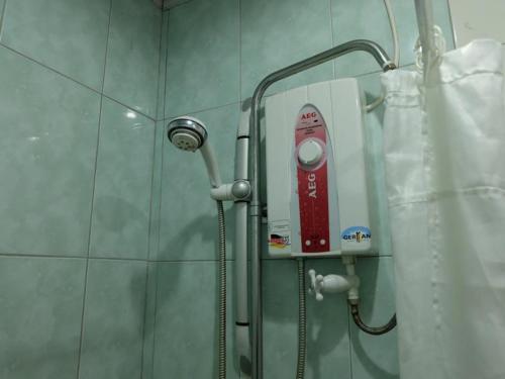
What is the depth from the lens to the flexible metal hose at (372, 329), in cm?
74.7
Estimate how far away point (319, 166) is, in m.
0.801
